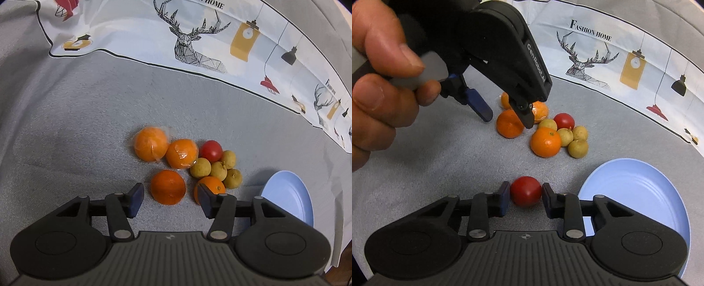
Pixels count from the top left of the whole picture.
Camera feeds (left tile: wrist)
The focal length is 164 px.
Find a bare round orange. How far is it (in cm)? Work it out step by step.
Location: (168, 186)
Endpoints: (150, 187), (186, 187)
Size in the image = 186 - 150 = 36 px
Physical size ≈ 3.8 cm
Depth = focal length * physical size / size in the image = 164 * 3.8 / 36 = 17.3 cm
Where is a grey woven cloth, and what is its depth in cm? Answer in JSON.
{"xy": [77, 132], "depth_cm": 17.6}
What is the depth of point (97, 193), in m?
0.160
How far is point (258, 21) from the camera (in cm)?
28.1
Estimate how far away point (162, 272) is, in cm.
4.1
